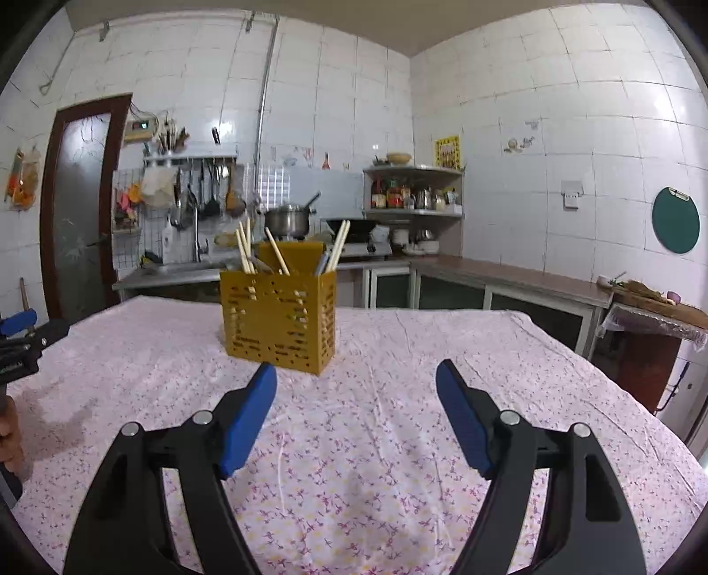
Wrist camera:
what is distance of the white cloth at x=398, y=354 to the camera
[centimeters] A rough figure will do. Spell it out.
forty centimetres
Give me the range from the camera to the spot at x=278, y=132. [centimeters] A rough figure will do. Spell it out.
one hundred fifty-five centimetres
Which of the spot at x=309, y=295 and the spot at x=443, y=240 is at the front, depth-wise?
the spot at x=309, y=295
